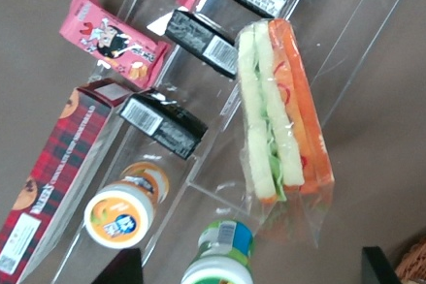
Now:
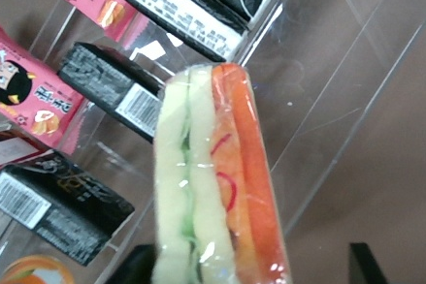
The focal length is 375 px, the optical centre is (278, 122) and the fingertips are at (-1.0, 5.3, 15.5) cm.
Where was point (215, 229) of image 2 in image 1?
[279, 113]
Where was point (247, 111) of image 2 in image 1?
[293, 48]
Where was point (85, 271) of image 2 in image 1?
[184, 165]
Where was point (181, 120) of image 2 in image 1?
[252, 55]
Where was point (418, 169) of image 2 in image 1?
[411, 99]
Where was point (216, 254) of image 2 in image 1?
[281, 125]
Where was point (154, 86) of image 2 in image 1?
[227, 37]
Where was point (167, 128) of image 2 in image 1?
[244, 60]
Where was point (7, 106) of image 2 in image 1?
[110, 59]
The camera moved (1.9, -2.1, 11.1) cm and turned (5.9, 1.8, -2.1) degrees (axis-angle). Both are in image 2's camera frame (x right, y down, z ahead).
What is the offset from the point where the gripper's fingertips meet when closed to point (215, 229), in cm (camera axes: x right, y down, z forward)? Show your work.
In image 1: (279, 113)
Lens distortion: small
Corrected for the turn = (279, 113) rotated by (-5.9, -1.8, 2.1) degrees = (267, 152)
Disparity in y = 152 - 229 = -77 px
Pixels from centre = 152 - 122 = 30 px
Depth = (focal length * move down - pixels from centre * move ahead) / disparity = (375 * (-2.1) - 30 * 11.1) / (-77) = (-787.5 - 333) / (-77) = -1120.5 / (-77) = 14.6 cm
Right of the camera = (x - centre x) * depth / focal length = (215 - 278) * 14.6 / 375 = -2.5 cm
Down from the camera = (y - centre y) * depth / focal length = (229 - 122) * 14.6 / 375 = 4.2 cm
Offset = (right, down, depth) - fingertips = (-2.5, 4.2, 14.6) - (-1.0, 5.3, 15.5) = (-1.5, -1.1, -0.9) cm
Between the fingers? maybe
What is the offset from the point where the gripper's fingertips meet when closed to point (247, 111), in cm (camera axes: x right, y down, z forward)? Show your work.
In image 1: (293, 48)
Lens distortion: small
Corrected for the turn = (293, 48) rotated by (-5.9, -1.8, 2.1) degrees = (283, 88)
Disparity in x = 283 - 247 = 36 px
Pixels from centre = 283 - 278 = 5 px
Depth = (focal length * move right - pixels from centre * move ahead) / disparity = (375 * 1.9 - 5 * 11.1) / 36 = (712.5 - 55.5) / 36 = 657 / 36 = 18.2 cm
Right of the camera = (x - centre x) * depth / focal length = (247 - 278) * 18.2 / 375 = -1.5 cm
Down from the camera = (y - centre y) * depth / focal length = (111 - 122) * 18.2 / 375 = -0.5 cm
Offset = (right, down, depth) - fingertips = (-1.5, -0.5, 18.2) - (-1.0, 5.3, 15.5) = (-0.5, -5.8, 2.7) cm
Between the fingers? no
